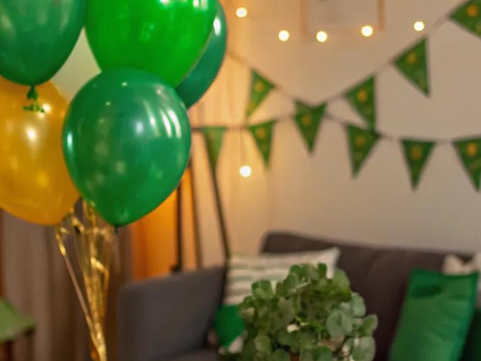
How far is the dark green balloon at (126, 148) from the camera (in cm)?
165.2
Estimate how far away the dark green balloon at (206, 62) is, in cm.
201.8
